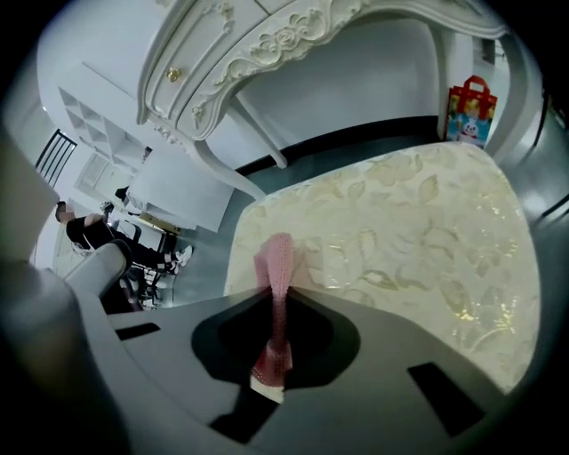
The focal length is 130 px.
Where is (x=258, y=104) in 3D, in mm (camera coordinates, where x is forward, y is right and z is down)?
(566, -128, -620)

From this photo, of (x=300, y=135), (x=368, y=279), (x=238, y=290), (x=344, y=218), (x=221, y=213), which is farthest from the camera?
(x=221, y=213)

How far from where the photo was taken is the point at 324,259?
99 mm

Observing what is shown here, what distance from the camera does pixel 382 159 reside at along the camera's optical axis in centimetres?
10.3

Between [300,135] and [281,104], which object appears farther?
[300,135]

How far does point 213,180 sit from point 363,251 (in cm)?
122.0

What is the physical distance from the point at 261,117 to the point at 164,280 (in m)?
2.537

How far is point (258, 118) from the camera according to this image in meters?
0.651

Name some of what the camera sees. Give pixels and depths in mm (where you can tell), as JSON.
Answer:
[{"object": "seat", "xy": [400, 232], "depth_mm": 75}, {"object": "cloth", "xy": [276, 259], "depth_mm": 101}, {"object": "colourful bag", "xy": [470, 111]}]

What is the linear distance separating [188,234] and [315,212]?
193.5 centimetres

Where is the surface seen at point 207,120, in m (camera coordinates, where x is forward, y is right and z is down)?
(0.263, -0.188, -0.256)

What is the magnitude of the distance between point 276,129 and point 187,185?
76.3 centimetres

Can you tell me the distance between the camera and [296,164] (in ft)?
2.764

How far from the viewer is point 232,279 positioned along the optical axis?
5.95 inches

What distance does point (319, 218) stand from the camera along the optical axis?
0.384 feet

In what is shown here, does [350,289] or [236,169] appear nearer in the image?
[350,289]

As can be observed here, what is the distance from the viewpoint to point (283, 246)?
10.5 cm

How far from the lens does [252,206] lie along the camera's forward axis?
0.188m
